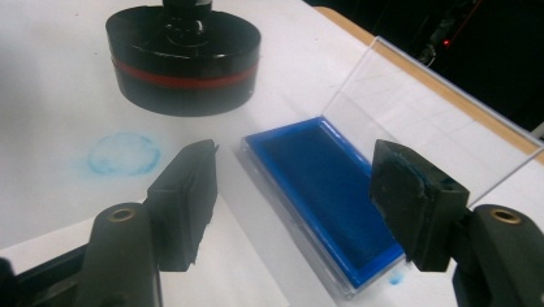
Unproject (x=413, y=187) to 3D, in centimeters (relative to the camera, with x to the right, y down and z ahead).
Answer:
(4.0, 1.0, 7.9)

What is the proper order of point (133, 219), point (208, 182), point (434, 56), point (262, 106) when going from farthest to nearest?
point (434, 56) → point (262, 106) → point (208, 182) → point (133, 219)

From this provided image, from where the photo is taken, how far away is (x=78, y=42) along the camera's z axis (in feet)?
0.98

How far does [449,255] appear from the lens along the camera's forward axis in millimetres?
72

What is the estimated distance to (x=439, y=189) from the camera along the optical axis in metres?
0.07

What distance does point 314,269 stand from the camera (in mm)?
178

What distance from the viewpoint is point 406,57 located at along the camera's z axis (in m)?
0.22

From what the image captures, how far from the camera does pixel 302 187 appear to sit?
203mm

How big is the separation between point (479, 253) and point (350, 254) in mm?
121

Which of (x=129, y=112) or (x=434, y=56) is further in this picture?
(x=434, y=56)

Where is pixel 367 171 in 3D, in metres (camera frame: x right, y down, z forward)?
(0.077, 0.014, 0.228)

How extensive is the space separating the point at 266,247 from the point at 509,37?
5.732 feet

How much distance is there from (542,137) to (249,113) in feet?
5.20

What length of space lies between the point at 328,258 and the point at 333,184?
0.06m

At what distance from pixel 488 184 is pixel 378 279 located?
0.10 meters

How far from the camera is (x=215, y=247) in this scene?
17.5 cm

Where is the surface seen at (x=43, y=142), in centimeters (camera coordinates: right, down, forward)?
(-16.6, -0.8, 20.4)

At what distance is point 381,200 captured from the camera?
0.313 ft

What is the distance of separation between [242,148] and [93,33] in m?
0.24

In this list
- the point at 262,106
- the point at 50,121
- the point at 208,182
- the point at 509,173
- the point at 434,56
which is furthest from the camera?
the point at 434,56

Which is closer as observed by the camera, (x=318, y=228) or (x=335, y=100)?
(x=318, y=228)

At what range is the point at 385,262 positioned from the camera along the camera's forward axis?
0.18 m

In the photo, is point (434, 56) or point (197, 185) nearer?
point (197, 185)
